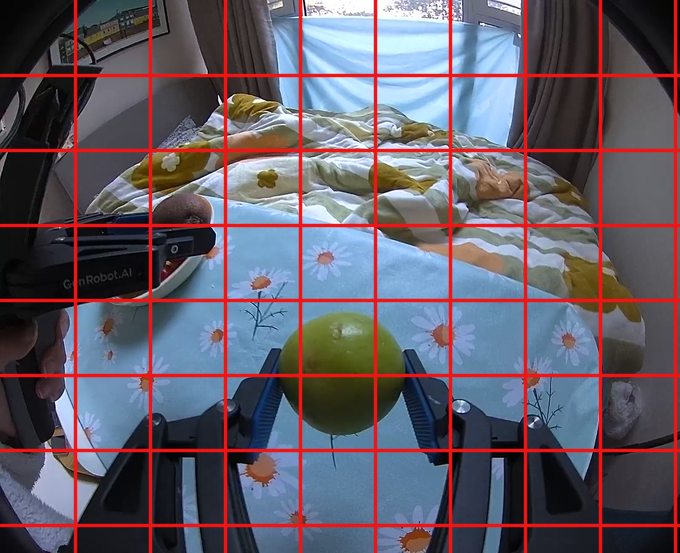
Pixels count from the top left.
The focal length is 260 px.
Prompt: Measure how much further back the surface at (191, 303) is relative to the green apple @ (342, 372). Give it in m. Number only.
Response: 0.178

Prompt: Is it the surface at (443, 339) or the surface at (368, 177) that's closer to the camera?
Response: surface at (443, 339)

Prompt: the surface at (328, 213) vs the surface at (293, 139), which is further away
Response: surface at (293, 139)

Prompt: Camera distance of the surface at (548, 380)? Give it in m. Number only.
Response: 0.178

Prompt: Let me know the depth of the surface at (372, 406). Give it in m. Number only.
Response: 0.086

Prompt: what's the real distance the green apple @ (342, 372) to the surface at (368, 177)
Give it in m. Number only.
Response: 0.656

